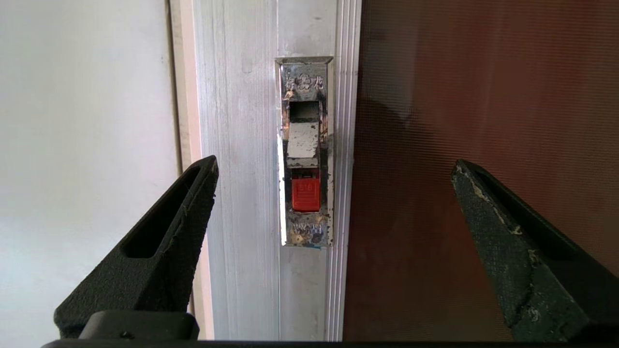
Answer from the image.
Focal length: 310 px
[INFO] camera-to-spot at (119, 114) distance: 0.375 metres
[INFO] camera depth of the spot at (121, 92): 0.368 metres
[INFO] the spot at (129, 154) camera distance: 0.387 metres
